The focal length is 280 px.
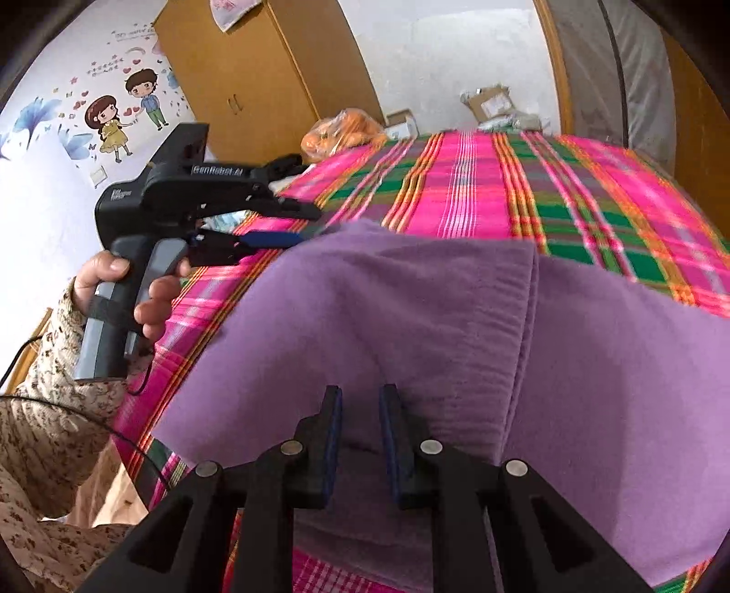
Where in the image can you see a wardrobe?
[247,78]

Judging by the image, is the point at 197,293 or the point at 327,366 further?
the point at 197,293

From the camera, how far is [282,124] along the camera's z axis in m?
0.969

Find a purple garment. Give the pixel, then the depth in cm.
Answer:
(411, 319), 14.2 cm

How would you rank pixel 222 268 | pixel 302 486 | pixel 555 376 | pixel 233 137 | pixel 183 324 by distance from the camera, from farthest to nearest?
1. pixel 233 137
2. pixel 222 268
3. pixel 183 324
4. pixel 555 376
5. pixel 302 486

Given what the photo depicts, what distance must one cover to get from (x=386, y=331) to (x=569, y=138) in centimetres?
59.4

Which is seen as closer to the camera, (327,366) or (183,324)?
(327,366)

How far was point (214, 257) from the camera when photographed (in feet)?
0.776

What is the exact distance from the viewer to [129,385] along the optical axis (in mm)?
248

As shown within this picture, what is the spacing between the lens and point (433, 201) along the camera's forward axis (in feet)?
0.941

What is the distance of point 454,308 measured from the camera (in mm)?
136

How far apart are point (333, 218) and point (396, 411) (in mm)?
288

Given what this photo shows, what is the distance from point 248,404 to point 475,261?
6.00 inches

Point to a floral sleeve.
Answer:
(52,414)

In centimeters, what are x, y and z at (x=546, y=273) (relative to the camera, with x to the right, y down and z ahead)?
(11.5, -2.9, 14.6)

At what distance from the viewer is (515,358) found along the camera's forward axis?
0.354 ft

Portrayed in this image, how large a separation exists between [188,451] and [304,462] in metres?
0.107

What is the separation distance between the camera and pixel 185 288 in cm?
35.8

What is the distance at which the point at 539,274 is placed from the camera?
0.484 ft

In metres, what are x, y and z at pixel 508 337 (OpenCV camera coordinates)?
(0.066, 0.008, 0.115)
